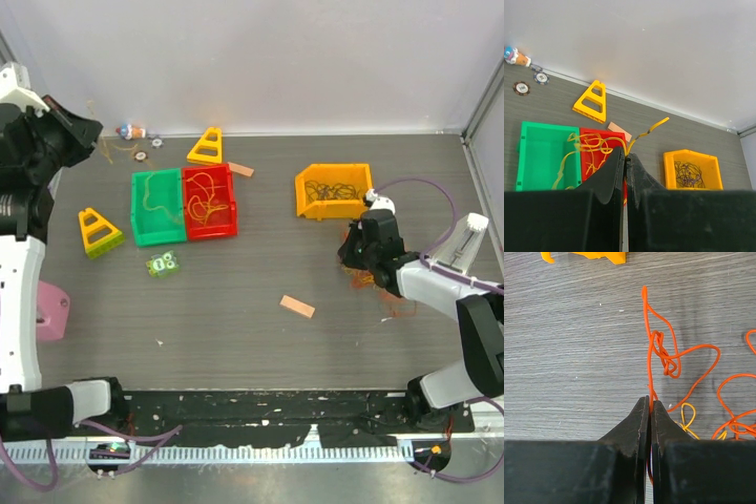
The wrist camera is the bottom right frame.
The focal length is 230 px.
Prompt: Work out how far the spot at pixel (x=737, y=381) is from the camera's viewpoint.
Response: 16.2 centimetres.

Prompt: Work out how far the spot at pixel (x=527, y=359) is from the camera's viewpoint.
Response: 24.3 centimetres.

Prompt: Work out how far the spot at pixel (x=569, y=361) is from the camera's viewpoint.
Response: 22.2 centimetres.

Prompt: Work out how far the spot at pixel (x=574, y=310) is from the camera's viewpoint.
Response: 21.7 centimetres.

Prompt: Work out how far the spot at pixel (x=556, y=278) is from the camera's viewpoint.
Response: 22.3 centimetres.

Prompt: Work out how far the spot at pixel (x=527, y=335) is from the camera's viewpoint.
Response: 24.1 centimetres.

